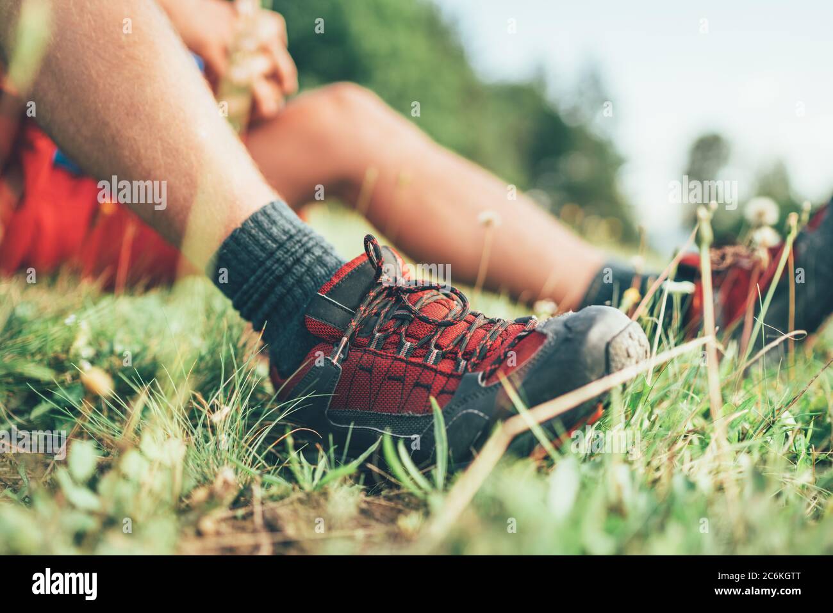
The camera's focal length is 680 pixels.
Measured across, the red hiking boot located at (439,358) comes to 122 millimeters.
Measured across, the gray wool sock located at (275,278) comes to 93 millimeters.
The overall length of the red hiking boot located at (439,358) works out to 262 millimeters.
